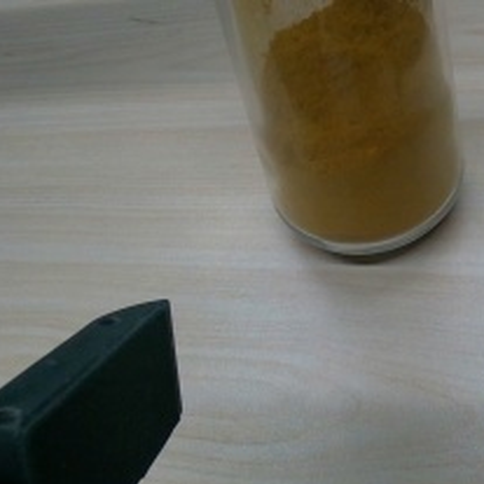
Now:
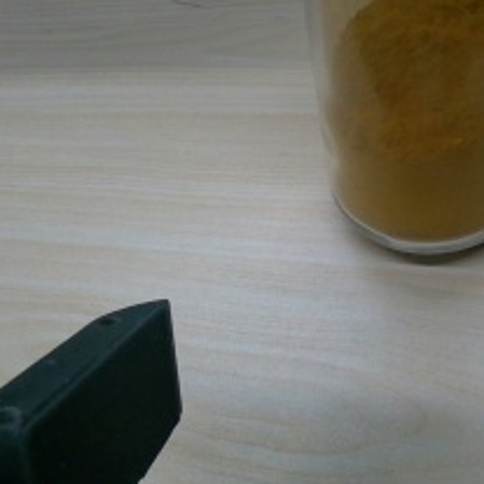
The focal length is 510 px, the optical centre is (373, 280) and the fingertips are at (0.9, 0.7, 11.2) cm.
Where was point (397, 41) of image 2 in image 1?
[319, 60]
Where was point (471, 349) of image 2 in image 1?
[402, 341]
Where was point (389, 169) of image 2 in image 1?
[315, 179]
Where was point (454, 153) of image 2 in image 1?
[371, 161]
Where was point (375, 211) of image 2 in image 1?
[309, 218]
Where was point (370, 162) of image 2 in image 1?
[298, 174]
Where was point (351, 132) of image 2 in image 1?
[280, 147]
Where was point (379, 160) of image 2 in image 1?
[305, 171]
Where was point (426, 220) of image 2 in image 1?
[356, 224]
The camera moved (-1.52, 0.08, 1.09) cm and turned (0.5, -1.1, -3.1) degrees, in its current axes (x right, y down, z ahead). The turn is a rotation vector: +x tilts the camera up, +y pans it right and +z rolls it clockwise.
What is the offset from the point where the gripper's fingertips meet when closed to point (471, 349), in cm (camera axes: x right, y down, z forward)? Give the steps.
In image 1: (402, 341)
Lens distortion: small
With the camera's turn undone = (402, 341) rotated by (-0.5, 1.1, 3.1) degrees = (408, 347)
Shift in x = 408 - 471 = -63 px
Pixels from centre = 408 - 373 = 35 px
Depth = (focal length · move right - pixels from centre · move ahead) / shift = (510 · (-1.52) - 35 · 1.09) / (-63) = (-775.2 - 38.15) / (-63) = -813.35 / (-63) = 12.9 cm
Right of the camera = (x - centre x) · depth / focal length = (471 - 373) · 12.9 / 510 = 2.5 cm
Down from the camera = (y - centre y) · depth / focal length = (349 - 280) · 12.9 / 510 = 1.7 cm
Offset = (right, down, depth) - fingertips = (2.5, 1.7, 12.9) - (0.9, 0.7, 11.2) = (1.6, 1.0, 1.7) cm
Between the fingers? maybe
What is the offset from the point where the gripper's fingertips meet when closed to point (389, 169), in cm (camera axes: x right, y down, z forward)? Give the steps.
In image 1: (315, 179)
Lens distortion: small
With the camera's turn undone = (315, 179) rotated by (-0.5, 1.1, 3.1) degrees = (330, 181)
Shift in x = 330 - 389 = -59 px
Pixels from centre = 330 - 373 = -43 px
Depth = (focal length · move right - pixels from centre · move ahead) / shift = (510 · (-1.52) - (-43) · 1.09) / (-59) = (-775.2 - (-46.87)) / (-59) = -728.33 / (-59) = 12.3 cm
Right of the camera = (x - centre x) · depth / focal length = (389 - 373) · 12.3 / 510 = 0.4 cm
Down from the camera = (y - centre y) · depth / focal length = (169 - 280) · 12.3 / 510 = -2.7 cm
Offset = (right, down, depth) - fingertips = (0.4, -2.7, 12.3) - (0.9, 0.7, 11.2) = (-0.5, -3.4, 1.1) cm
Between the fingers? no
